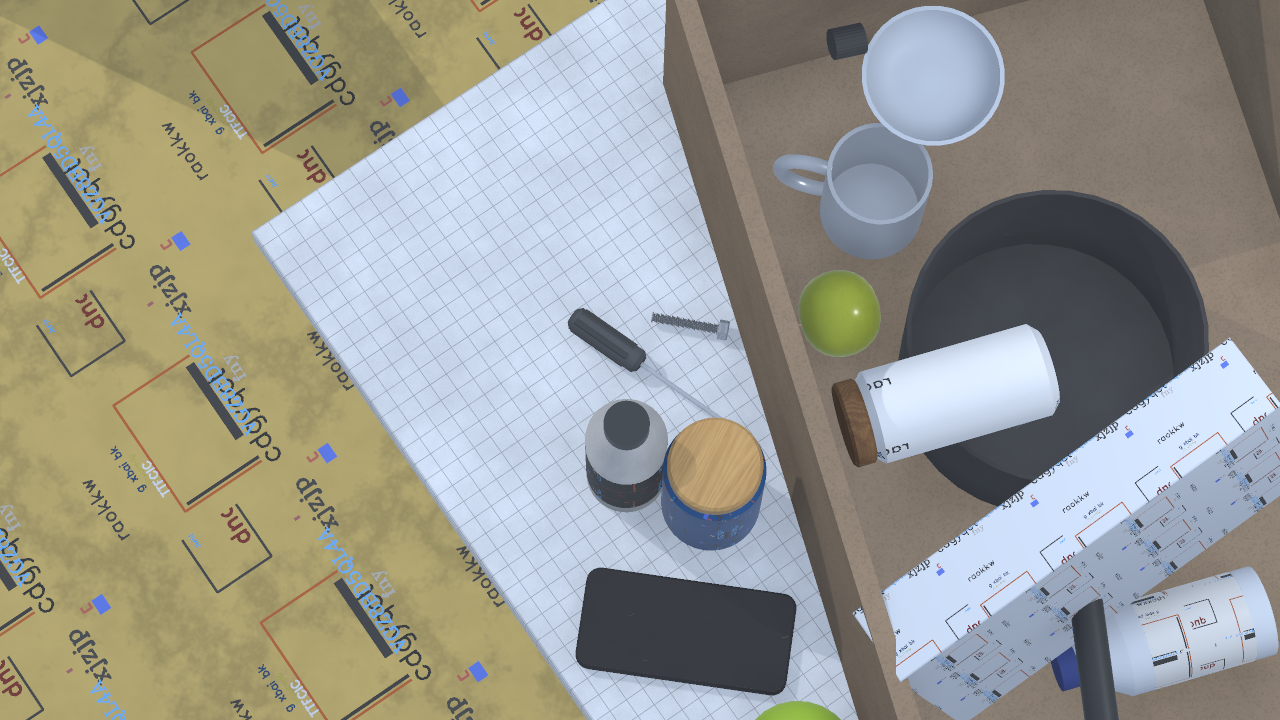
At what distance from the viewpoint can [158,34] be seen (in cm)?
347.0

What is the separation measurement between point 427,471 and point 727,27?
0.37 meters

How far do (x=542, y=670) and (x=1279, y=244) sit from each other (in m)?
1.10

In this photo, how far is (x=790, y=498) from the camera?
2.40 m

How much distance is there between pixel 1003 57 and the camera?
2473 millimetres

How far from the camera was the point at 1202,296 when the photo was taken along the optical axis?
7.976 ft

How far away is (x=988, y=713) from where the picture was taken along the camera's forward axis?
236.0cm

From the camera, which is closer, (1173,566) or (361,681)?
(1173,566)

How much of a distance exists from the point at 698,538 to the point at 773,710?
12.8 centimetres

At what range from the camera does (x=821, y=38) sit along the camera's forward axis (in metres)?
2.43

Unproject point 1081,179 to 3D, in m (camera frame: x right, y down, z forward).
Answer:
(0.310, -0.127, 2.451)

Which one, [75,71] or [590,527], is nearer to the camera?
[590,527]

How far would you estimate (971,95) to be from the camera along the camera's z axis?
93.49 inches

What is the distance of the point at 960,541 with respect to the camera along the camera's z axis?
7.071 feet

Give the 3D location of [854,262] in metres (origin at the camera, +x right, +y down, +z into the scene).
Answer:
(0.150, -0.068, 2.436)

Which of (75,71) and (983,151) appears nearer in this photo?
(983,151)

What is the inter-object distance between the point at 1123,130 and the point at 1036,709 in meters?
0.42
